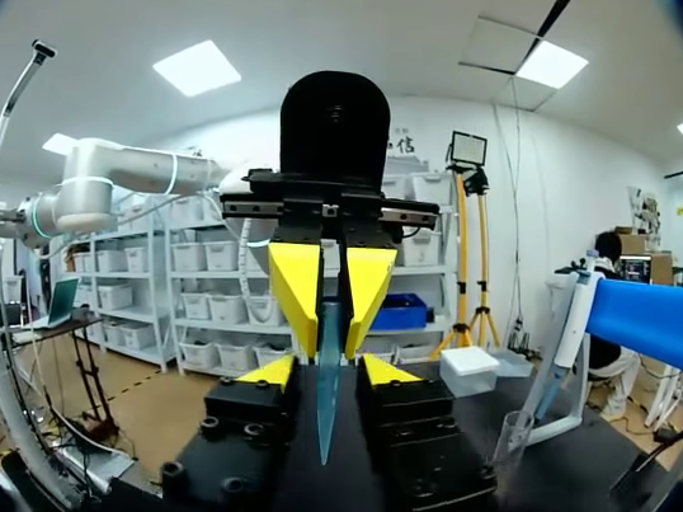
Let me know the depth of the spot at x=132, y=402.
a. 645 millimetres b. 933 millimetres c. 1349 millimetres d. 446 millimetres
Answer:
c
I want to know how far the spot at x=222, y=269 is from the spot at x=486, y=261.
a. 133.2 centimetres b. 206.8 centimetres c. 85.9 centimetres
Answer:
b
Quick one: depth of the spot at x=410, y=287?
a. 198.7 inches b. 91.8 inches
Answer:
b
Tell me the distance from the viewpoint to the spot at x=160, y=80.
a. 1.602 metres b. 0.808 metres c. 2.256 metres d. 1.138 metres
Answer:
a
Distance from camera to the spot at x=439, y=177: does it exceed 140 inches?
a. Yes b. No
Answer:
b
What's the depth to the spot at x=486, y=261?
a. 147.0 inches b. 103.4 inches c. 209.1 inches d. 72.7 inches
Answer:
d
